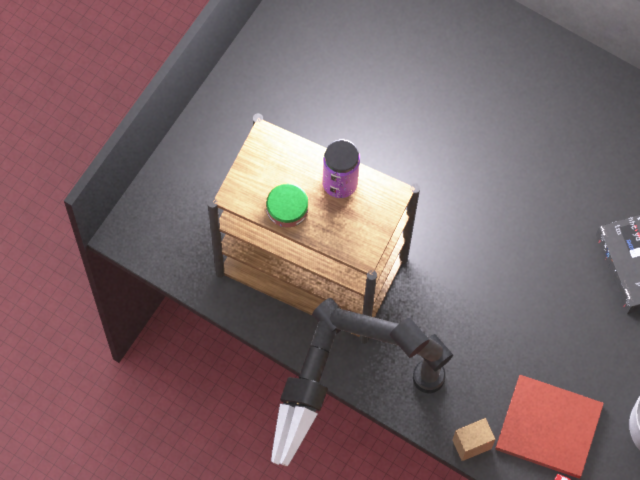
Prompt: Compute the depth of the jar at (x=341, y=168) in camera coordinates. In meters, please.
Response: 3.59 m

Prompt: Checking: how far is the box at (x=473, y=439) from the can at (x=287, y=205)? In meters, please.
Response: 0.66 m

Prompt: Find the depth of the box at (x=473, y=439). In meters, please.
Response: 3.90 m

